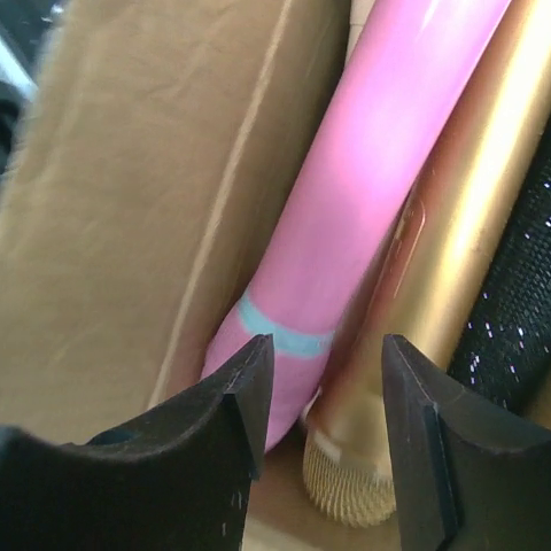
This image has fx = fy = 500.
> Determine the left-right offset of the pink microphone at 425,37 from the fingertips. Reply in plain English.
In the left-right direction, the pink microphone at 425,37 is displaced from the claw by 3.4 centimeters to the right.
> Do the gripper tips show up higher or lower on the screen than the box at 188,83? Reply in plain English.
In the shot, the gripper tips appear lower than the box at 188,83.
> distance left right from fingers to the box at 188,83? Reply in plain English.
Relative to the jaws, the side-to-side position of the box at 188,83 is 3.0 centimeters to the left.
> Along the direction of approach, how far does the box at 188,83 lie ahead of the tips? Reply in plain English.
Projected onto the approach axis, the distance from the fingertips to the box at 188,83 comes to 4.3 centimeters.
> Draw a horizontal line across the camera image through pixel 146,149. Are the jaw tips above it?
No.
